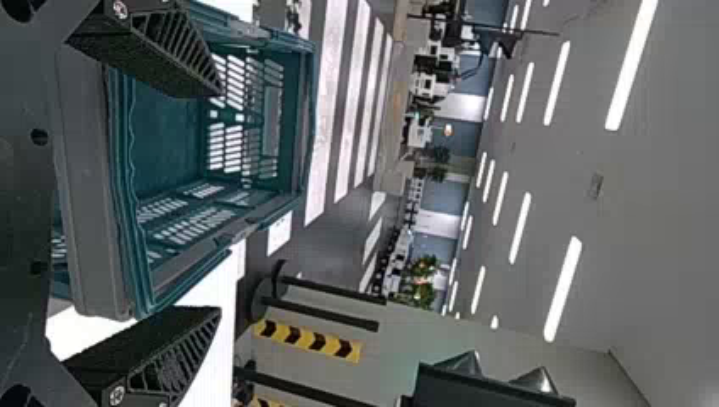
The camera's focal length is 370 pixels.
Along the viewing direction, how far away is the point at (443, 334)? No need to be exact. Tell me briefly.
The distance between the lens and the point at (443, 334) is 2.9 m.

Along the viewing direction, how far away is the point at (580, 155)? No need to be exact. Tell me briefly.
The distance between the lens and the point at (580, 155) is 4.3 m.

Along the viewing direction, how far away is the point at (168, 168)? No need to be exact. Tell me briefly.
The distance between the lens and the point at (168, 168) is 0.5 m.

Along the viewing direction, how far away is the point at (114, 200)? No need to be exact. Tell me briefly.
The distance between the lens and the point at (114, 200) is 0.2 m.

